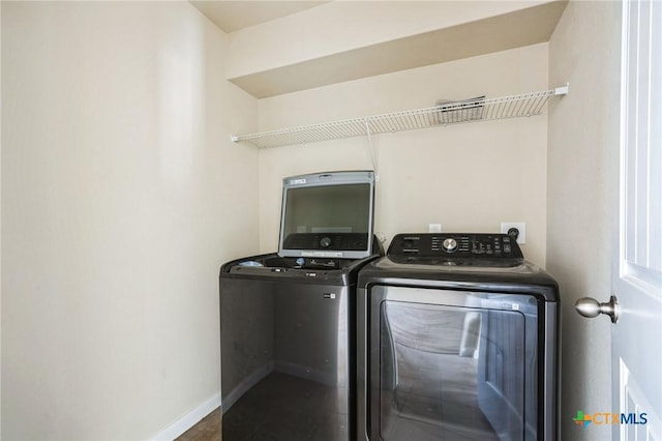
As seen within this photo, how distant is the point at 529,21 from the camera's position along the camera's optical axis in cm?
142

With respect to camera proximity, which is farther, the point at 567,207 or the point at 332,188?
the point at 332,188

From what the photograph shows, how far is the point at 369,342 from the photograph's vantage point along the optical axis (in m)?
1.22

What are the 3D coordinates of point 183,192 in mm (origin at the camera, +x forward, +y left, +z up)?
(1664, 840, 162)

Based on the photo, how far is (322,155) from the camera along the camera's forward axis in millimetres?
2117

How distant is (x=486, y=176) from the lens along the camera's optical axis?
1.72 meters

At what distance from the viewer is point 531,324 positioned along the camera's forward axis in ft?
3.28

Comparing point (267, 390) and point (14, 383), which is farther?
point (267, 390)

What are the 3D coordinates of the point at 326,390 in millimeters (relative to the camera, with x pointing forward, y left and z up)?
(1280, 20, -746)

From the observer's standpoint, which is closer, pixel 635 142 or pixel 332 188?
pixel 635 142

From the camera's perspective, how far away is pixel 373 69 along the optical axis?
6.16ft

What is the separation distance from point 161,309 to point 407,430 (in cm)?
131

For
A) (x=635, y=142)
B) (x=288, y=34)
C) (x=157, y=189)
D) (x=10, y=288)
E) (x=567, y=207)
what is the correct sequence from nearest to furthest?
1. (x=635, y=142)
2. (x=10, y=288)
3. (x=567, y=207)
4. (x=157, y=189)
5. (x=288, y=34)

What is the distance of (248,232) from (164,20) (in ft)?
4.41

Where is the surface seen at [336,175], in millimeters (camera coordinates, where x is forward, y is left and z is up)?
(1805, -35, 278)

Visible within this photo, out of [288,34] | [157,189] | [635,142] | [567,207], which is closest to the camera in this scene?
[635,142]

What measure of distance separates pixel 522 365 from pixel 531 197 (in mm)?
997

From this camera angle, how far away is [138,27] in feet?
4.71

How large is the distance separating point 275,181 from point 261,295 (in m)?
1.08

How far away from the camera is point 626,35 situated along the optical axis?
0.64m

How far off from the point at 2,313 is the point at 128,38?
1.26 m

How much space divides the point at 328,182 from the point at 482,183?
3.01ft

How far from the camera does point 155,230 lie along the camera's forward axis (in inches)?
59.3
